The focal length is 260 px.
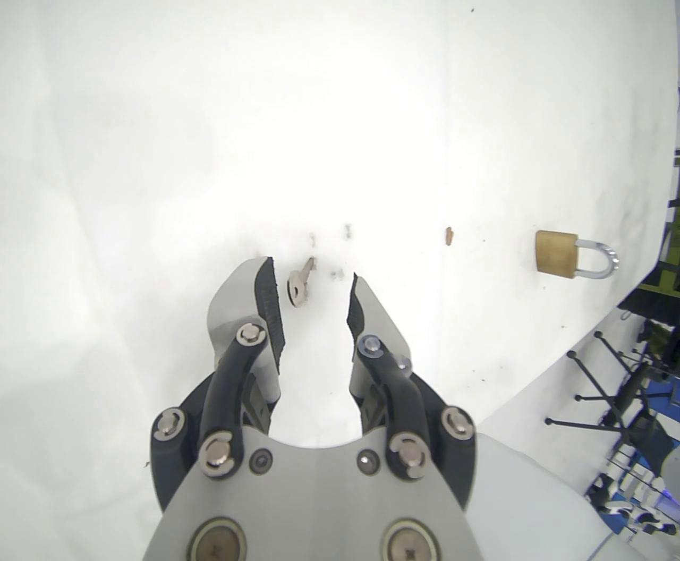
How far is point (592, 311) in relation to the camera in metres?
0.342

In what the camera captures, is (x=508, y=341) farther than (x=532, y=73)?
Yes

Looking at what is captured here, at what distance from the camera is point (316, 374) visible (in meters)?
0.175

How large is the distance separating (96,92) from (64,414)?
0.153 m

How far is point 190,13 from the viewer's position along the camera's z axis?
0.099 metres

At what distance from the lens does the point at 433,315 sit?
0.678 ft

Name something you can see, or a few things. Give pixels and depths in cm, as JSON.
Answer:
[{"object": "padlock", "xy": [557, 253], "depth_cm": 22.7}, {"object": "key", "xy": [299, 284], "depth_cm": 14.8}, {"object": "bench", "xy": [158, 133], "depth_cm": 10.7}]

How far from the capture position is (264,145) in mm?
125

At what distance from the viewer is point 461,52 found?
0.155 metres

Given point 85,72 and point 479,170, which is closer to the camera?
point 85,72

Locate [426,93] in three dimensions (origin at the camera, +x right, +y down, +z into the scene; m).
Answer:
(0.066, -0.119, 0.153)

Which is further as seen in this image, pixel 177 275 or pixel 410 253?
pixel 410 253

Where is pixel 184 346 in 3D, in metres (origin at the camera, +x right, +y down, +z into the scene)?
(-0.074, 0.034, 0.135)

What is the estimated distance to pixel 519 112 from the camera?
0.620 feet

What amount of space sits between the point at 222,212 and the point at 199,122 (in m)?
0.041

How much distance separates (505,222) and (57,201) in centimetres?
29.6

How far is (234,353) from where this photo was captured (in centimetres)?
8.2

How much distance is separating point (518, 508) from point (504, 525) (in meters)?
0.028
